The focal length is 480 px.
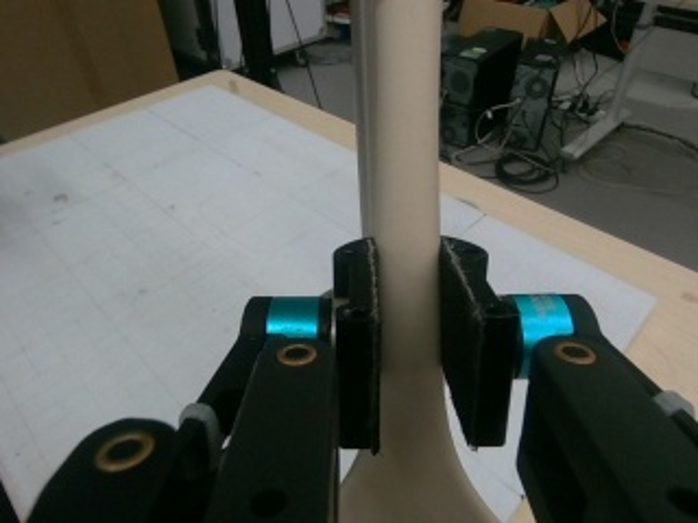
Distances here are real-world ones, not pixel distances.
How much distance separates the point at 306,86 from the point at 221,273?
7.163 feet

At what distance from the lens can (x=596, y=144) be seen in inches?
71.92

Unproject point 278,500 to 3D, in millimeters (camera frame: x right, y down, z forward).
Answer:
(-7, 23, 46)

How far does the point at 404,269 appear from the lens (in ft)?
0.315

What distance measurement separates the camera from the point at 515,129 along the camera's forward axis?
1844mm

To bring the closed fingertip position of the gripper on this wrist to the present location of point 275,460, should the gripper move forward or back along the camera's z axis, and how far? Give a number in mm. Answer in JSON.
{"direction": "back", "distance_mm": 63}

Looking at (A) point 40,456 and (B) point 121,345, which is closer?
(A) point 40,456

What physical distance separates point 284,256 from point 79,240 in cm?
24.6

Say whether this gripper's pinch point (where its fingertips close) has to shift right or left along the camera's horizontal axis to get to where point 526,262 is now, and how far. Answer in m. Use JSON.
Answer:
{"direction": "right", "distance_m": 0.175}

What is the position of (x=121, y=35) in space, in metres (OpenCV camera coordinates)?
(-0.939, -0.931, 1.957)

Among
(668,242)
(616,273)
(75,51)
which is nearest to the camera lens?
(616,273)

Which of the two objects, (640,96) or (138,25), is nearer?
(138,25)

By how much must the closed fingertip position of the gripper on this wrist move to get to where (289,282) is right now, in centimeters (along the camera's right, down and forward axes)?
(-7.2, 1.5, 37.4)

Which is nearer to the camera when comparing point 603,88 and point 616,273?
point 616,273

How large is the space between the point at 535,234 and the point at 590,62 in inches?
94.64

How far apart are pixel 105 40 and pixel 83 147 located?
1.533 m

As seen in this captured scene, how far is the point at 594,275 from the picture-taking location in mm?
472

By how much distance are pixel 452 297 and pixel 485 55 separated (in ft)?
6.100

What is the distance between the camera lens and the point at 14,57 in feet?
5.884

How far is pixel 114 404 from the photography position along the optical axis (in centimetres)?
38.9

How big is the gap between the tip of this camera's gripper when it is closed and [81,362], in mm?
405

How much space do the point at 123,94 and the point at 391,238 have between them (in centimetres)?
231.9

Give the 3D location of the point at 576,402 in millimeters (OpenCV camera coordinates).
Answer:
(28, 17, 57)

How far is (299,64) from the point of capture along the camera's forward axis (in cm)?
270.2

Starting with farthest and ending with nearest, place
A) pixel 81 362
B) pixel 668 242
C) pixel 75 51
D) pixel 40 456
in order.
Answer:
1. pixel 75 51
2. pixel 668 242
3. pixel 81 362
4. pixel 40 456

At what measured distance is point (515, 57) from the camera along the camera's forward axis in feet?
6.172

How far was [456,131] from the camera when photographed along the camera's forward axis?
6.198 feet
